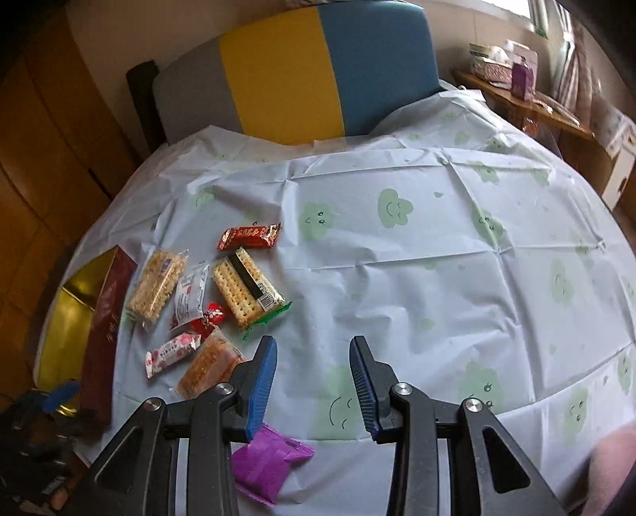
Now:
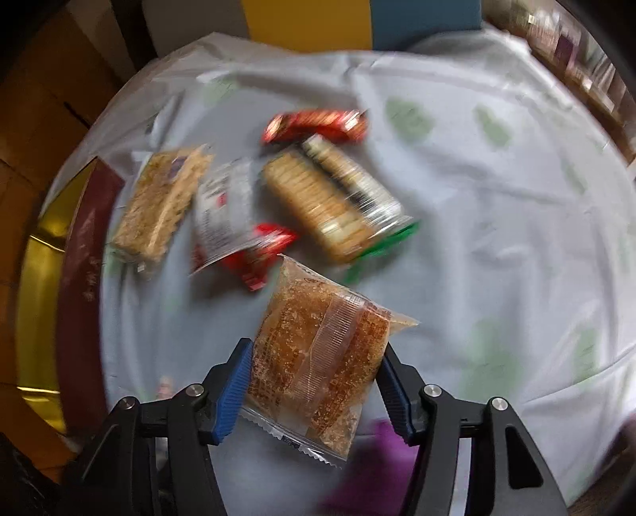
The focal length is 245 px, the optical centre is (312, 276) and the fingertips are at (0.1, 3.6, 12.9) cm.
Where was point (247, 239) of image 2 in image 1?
[197, 313]
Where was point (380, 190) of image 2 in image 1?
[270, 283]
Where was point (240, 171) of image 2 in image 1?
[201, 271]
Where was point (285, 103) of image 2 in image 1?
[237, 214]
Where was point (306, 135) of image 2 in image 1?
[241, 245]
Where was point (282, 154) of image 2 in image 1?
[222, 260]
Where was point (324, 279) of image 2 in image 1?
[226, 340]
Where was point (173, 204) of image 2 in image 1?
[163, 289]
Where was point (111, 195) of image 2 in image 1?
[127, 274]
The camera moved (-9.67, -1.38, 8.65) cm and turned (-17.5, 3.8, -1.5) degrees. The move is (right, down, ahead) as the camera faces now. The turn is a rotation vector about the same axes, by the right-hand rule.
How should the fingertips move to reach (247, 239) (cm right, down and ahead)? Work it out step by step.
Same point in image 1: (197, 313)
Lens distortion: too large to triangulate
Estimated depth ≈ 13.5 cm
Right of the camera = (x − centre x) × depth ÷ focal length = (247 − 312) × 13.5 ÷ 245 = -3.6 cm
Down from the camera = (y − centre y) × depth ÷ focal length = (239 − 276) × 13.5 ÷ 245 = -2.0 cm
Offset = (right, down, depth) − fingertips = (-3.6, -2.0, 13.5) − (0.1, 3.6, 12.9) = (-3.7, -5.6, 0.6) cm
Between the fingers? no
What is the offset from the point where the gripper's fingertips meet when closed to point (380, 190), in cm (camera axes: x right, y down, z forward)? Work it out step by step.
Same point in image 1: (270, 283)
Lens distortion: small
Without the rotation = (270, 283) rotated by (17.5, -3.8, 1.5) degrees = (252, 204)
Disparity in x = 252 − 380 = -128 px
Pixels from centre = 252 − 312 = -60 px
Depth = (focal length × move right − pixels from centre × move ahead) ÷ disparity = (245 × (-9.67) − (-60) × 8.65) ÷ (-128) = (-2369.15 − (-519)) ÷ (-128) = -1850.15 ÷ (-128) = 14.5 cm
Right of the camera ≈ 4.4 cm
Down from the camera ≈ -5.5 cm
Offset = (right, down, depth) − fingertips = (4.4, -5.5, 14.5) − (0.1, 3.6, 12.9) = (4.3, -9.1, 1.6) cm
Between the fingers? no
